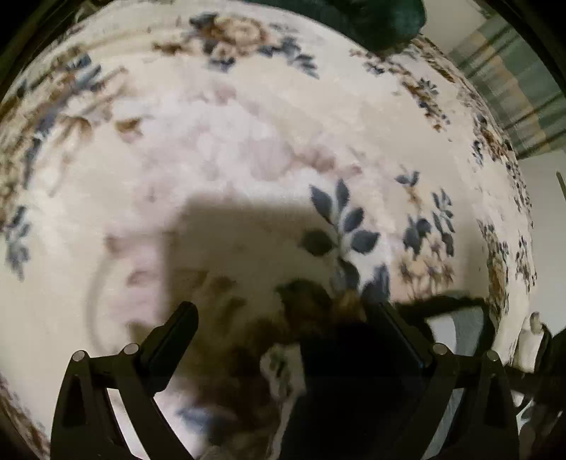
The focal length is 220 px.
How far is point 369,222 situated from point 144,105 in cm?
20.5

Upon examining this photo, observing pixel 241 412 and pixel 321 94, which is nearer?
pixel 241 412

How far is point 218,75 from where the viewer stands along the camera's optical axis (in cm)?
14.3

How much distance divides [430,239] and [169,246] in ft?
0.752

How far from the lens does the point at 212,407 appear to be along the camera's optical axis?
9.7cm

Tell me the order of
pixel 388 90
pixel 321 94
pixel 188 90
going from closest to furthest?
pixel 188 90, pixel 321 94, pixel 388 90

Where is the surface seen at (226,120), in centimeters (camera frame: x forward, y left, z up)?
(13.7, 4.5, 8.6)

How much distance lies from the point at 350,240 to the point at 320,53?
0.784 ft

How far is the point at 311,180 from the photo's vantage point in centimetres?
15.0

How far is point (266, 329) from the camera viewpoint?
0.122 m

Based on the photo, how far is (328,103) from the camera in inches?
6.82

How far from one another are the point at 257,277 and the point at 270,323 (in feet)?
0.096

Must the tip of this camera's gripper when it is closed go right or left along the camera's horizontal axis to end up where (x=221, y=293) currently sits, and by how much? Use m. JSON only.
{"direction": "left", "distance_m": 0.037}

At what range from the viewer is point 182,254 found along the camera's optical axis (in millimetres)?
113

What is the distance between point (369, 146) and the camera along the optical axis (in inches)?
7.04

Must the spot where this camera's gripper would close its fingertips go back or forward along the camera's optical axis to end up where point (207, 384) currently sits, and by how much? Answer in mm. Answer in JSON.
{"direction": "back", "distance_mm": 29}

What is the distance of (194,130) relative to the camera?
0.421ft

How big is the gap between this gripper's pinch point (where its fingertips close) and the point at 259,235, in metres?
0.040

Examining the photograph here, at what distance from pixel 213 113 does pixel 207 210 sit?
78 millimetres

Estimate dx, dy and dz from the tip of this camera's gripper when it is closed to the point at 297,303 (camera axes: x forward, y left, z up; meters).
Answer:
(0.001, -0.007, -0.006)

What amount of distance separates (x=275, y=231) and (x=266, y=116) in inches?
3.60

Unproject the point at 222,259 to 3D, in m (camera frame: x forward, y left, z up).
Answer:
(0.121, 0.037, -0.012)

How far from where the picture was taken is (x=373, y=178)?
172 millimetres

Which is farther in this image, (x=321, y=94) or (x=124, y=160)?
(x=321, y=94)

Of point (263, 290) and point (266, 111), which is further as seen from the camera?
point (266, 111)

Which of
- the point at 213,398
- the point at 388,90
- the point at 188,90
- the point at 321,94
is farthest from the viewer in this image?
the point at 388,90

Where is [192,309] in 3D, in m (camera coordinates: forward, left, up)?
(0.092, 0.045, -0.034)
